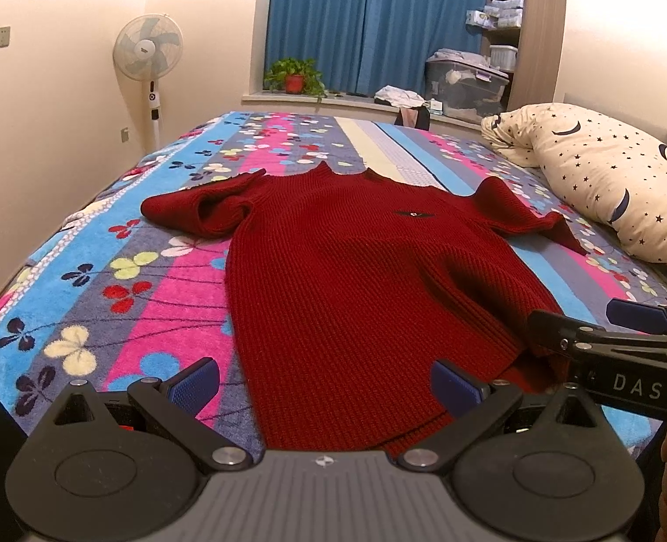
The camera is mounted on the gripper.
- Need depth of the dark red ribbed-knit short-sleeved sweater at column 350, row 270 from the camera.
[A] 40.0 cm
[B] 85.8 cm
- [A]
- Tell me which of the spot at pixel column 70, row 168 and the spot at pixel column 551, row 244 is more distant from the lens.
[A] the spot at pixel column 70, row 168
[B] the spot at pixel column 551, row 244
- [A]
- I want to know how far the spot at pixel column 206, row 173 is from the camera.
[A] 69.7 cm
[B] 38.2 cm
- [A]
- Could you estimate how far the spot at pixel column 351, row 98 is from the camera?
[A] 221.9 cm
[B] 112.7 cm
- [A]
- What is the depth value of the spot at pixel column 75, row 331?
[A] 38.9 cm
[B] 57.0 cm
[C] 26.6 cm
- [C]
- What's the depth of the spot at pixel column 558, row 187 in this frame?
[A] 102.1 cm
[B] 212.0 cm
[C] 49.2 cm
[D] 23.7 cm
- [A]
